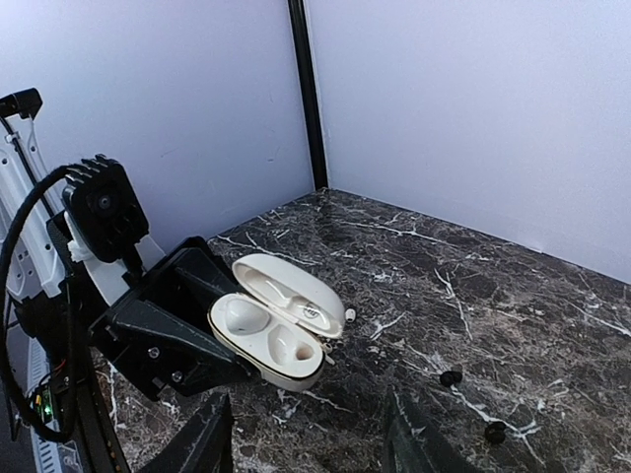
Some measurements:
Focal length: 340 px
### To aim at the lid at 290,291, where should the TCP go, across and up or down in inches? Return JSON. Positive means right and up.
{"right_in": -0.3, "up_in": 0.4}

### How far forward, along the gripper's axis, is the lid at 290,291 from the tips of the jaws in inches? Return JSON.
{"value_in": 2.0}

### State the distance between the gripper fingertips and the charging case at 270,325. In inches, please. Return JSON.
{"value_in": 1.8}

